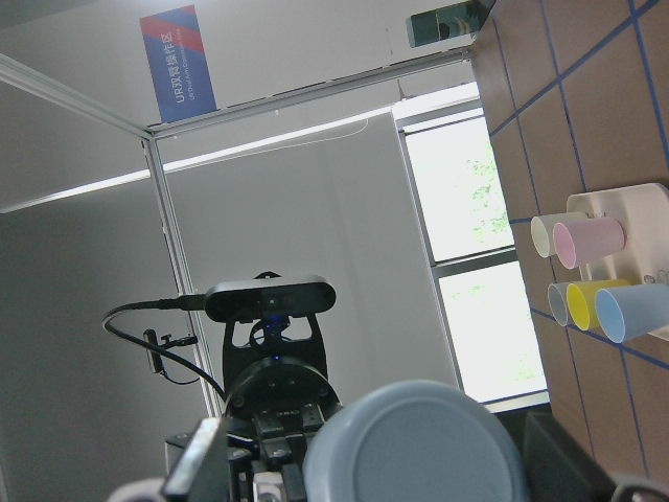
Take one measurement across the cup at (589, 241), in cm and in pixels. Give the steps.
Real span ≈ 6.3 cm
Endpoints: (586, 220), (592, 260)
Span in pixels = √((592 - 586)² + (260 - 220)²) = 40 px
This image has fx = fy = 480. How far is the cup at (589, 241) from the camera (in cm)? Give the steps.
Distance from the camera = focal length · real span / span in pixels = 480 · 6.3 / 40 = 75.6 cm
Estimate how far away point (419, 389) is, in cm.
13.9
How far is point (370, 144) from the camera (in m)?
2.557
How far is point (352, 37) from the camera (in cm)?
241.5
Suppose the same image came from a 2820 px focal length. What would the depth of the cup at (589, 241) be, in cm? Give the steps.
Distance from the camera = focal length · real span / span in pixels = 2820 · 6.3 / 40 = 444.1 cm
